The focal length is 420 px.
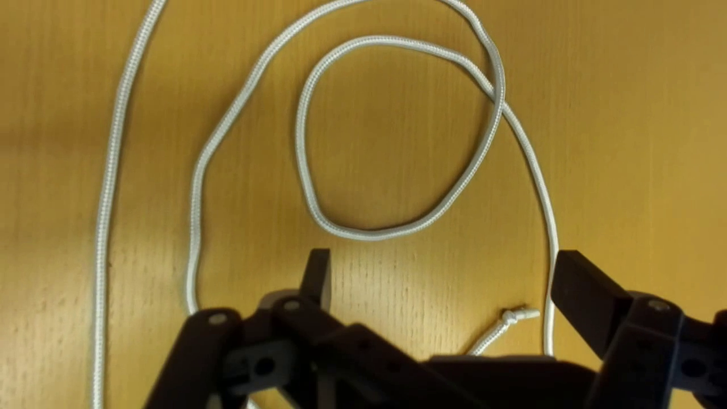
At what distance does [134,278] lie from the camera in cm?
23.3

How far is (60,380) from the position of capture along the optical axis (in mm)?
221

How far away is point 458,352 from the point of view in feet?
0.966

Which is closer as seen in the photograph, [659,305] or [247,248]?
[659,305]

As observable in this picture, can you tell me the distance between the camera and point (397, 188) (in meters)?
0.280

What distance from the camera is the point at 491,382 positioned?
8.9cm

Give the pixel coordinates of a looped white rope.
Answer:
[369,234]

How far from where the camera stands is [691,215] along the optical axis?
363 mm

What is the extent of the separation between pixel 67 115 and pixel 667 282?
1.478ft

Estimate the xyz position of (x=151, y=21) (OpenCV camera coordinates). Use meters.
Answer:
(-0.119, -0.104, 0.234)

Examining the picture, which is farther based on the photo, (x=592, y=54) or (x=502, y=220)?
(x=592, y=54)

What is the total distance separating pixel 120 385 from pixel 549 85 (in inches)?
13.59

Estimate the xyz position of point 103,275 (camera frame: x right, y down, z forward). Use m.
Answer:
(-0.140, 0.037, 0.224)

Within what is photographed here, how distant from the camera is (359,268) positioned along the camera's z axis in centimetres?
27.3

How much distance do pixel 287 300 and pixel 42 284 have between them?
0.181 meters

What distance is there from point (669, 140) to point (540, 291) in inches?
7.00

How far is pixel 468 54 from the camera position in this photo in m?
0.295

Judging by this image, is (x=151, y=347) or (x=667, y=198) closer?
(x=151, y=347)
